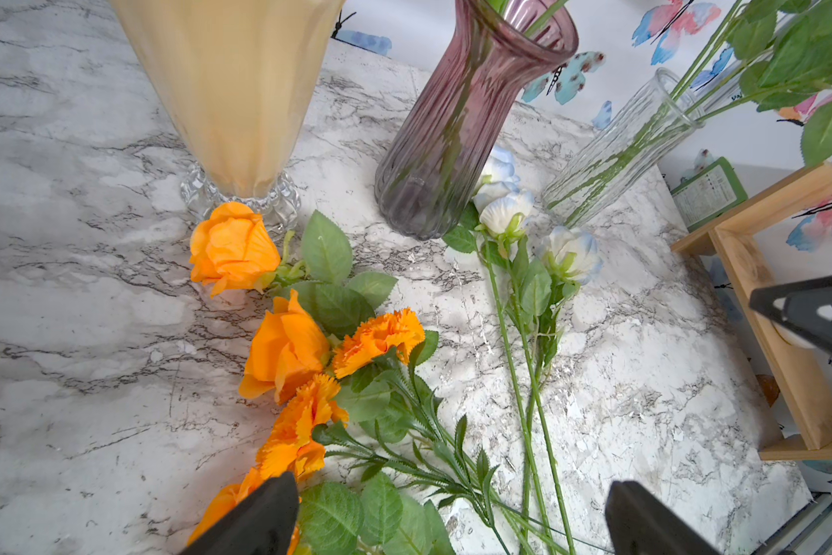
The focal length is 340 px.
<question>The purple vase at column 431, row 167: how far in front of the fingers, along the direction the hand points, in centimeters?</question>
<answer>26.1 centimeters</answer>
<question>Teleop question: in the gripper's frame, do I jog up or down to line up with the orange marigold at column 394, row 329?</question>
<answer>down</answer>
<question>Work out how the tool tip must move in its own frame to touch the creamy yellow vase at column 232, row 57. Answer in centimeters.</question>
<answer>10.5 centimeters left, 11.5 centimeters up and 13.1 centimeters forward</answer>
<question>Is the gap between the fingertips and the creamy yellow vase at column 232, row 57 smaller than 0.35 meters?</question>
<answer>yes</answer>
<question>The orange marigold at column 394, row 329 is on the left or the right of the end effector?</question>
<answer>left</answer>
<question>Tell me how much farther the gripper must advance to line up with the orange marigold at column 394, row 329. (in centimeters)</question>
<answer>14.8 centimeters</answer>
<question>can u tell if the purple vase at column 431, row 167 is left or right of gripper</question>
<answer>left</answer>
